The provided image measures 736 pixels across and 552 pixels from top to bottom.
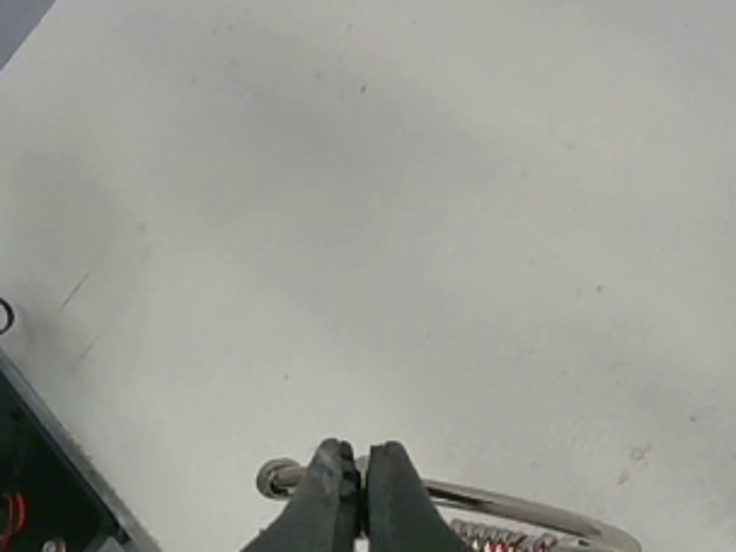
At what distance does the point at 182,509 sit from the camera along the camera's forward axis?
515 mm

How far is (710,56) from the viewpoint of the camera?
18.71 inches

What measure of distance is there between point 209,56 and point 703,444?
1.309 ft

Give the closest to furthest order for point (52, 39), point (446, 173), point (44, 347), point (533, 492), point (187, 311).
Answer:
1. point (533, 492)
2. point (446, 173)
3. point (187, 311)
4. point (44, 347)
5. point (52, 39)

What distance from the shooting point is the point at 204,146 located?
60.4cm

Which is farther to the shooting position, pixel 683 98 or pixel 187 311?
pixel 187 311

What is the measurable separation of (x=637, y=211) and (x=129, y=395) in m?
0.308

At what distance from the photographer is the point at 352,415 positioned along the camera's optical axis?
0.489m

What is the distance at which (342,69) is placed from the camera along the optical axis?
0.577 meters

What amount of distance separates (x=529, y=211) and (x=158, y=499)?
0.258 meters

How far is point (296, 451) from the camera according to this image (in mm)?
496

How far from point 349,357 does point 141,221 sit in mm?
186

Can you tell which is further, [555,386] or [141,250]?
[141,250]

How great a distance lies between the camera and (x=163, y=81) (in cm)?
64.2

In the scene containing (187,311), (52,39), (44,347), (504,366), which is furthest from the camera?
(52,39)

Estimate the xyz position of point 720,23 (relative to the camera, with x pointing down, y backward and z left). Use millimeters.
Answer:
(-126, -479, -176)

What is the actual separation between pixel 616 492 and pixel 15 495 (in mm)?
356

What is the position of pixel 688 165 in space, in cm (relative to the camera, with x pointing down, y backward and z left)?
(-5.3, -45.9, -15.5)

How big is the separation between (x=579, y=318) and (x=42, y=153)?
1.342ft

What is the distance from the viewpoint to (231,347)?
53.9 centimetres

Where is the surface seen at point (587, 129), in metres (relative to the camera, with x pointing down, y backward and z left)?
(-0.074, -0.491, -0.113)

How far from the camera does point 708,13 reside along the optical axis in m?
0.484

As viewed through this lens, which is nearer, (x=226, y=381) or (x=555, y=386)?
(x=555, y=386)
